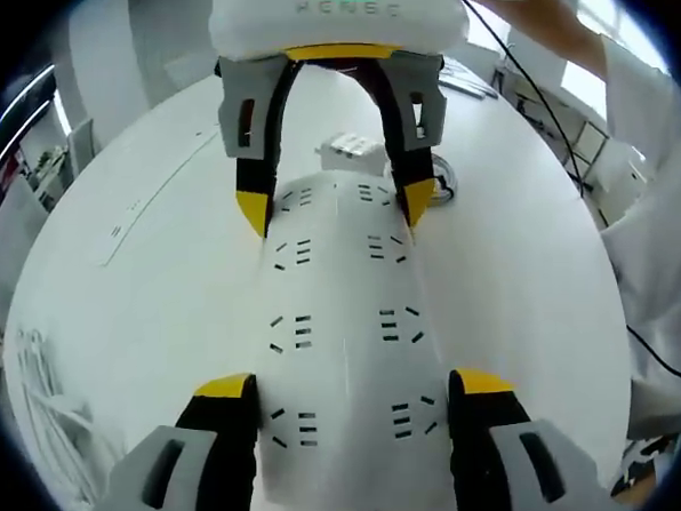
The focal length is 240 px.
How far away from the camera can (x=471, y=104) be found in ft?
1.294

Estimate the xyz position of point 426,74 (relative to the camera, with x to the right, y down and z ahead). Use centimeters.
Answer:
(4.1, -8.9, 8.8)

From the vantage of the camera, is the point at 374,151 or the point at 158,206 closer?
the point at 374,151

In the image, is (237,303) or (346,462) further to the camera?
(237,303)

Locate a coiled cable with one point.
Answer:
(445, 183)

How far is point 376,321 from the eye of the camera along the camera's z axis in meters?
0.107

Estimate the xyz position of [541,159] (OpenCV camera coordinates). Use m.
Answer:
(0.335, -0.165, 0.277)

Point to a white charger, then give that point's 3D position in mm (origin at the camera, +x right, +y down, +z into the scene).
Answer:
(353,149), at (10, -87, 184)

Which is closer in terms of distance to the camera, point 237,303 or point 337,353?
point 337,353

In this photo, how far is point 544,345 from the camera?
121 mm

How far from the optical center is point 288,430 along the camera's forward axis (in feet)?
0.272

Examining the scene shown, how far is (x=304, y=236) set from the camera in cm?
13.6

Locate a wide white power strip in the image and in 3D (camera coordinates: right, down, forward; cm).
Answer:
(342,320), at (0.1, 2.9, 10.7)

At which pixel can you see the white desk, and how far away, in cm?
(142, 309), 14.4 cm

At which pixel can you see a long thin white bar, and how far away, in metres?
[142,200], 0.223 metres

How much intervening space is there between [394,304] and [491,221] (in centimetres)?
14.5

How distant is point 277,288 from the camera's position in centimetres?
12.2

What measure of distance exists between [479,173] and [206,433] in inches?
12.16

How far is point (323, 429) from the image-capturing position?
0.267 ft

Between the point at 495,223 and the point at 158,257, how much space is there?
307 millimetres

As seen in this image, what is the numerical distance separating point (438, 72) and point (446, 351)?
0.509 feet

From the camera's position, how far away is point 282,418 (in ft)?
0.282
